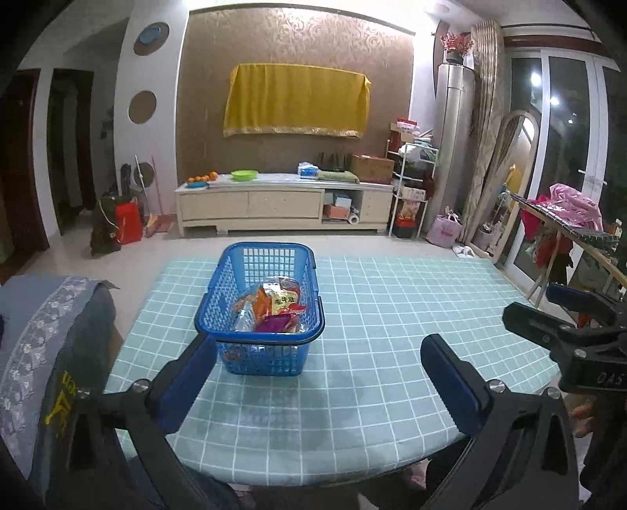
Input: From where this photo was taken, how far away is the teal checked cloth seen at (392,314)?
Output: about 522 mm
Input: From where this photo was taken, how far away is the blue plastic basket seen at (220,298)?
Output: about 395 mm
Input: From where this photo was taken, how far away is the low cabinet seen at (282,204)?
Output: about 1720 mm
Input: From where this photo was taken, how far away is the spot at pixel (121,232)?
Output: about 1410 mm
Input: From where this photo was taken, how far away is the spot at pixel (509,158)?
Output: about 1596 mm
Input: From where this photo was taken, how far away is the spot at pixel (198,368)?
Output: about 85 mm
